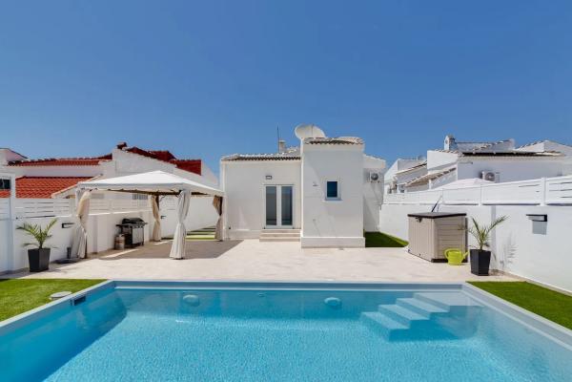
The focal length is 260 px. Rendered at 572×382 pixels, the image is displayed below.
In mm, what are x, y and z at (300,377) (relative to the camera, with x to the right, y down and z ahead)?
(245, 3091, 4270)

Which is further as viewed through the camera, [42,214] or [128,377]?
[42,214]

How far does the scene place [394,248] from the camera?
1382cm

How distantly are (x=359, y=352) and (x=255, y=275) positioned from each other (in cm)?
441

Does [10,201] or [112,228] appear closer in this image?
[10,201]

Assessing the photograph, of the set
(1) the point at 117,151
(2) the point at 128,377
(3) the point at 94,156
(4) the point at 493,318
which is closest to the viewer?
(2) the point at 128,377

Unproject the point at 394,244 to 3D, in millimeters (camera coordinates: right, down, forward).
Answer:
(6376, 3174, 15172)

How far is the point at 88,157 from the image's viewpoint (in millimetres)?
26406

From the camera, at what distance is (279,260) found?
11094 millimetres

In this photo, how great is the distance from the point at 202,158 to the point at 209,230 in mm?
12837

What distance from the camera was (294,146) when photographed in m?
27.8

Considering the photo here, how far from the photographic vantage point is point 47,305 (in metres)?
5.94

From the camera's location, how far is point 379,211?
2341 cm

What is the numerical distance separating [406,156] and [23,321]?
44104mm

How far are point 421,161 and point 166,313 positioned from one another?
130 feet

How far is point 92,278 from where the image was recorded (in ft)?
27.4

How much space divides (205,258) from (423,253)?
9628mm

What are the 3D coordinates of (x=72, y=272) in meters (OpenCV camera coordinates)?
(-7.54, 2.88, 9.11)

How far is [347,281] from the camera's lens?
7.89m

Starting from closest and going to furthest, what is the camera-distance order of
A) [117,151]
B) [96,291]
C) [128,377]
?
[128,377], [96,291], [117,151]

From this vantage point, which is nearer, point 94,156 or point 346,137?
point 346,137

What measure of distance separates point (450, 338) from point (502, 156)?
20.6 meters

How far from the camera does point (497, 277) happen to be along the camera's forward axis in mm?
8367
